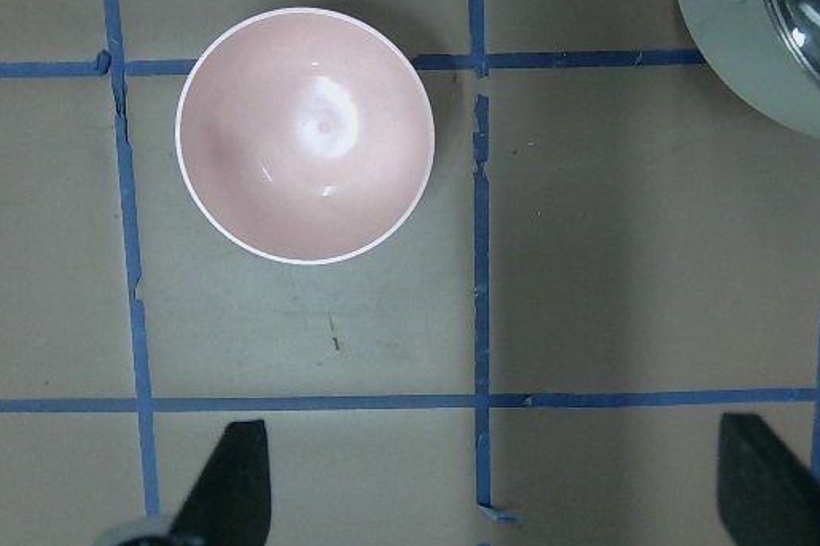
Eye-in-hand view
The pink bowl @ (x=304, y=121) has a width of 5.8in.
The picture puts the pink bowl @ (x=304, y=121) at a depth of 19.0in.
